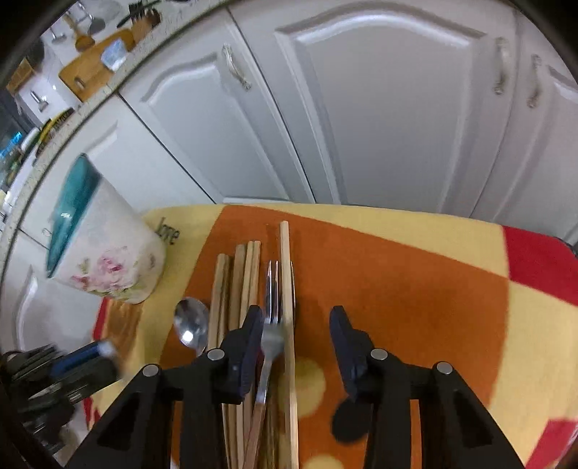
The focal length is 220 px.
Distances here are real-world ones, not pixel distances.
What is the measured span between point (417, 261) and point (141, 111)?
0.75 m

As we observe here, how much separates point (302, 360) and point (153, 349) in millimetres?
152

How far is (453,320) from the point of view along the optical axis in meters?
0.11

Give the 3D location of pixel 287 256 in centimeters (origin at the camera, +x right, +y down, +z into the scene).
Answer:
(-0.3, 0.0, 15.1)

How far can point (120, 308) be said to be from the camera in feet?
0.72

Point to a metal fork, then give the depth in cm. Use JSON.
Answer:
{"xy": [273, 325], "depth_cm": 14.7}

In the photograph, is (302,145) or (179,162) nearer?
(302,145)

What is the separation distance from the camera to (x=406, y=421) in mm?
44

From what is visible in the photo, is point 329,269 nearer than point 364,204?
Yes

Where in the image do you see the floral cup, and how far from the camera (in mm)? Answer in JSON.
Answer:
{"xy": [105, 253], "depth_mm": 143}

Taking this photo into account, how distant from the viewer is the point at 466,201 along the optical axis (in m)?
0.40

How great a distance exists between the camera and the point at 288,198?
0.69 metres

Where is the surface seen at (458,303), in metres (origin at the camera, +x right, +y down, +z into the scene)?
(0.109, 0.031, 0.113)

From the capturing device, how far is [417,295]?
0.13 meters

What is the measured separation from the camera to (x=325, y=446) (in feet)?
0.33

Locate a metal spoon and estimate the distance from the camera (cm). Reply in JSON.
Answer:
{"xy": [190, 325], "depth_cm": 15.0}

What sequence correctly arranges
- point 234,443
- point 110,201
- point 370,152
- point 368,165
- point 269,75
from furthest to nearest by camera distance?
point 368,165
point 370,152
point 269,75
point 110,201
point 234,443

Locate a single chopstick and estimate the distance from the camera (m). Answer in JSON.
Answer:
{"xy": [286, 271], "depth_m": 0.148}

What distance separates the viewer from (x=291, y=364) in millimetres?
127

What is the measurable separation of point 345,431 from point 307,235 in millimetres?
144

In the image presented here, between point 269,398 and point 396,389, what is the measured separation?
0.10m
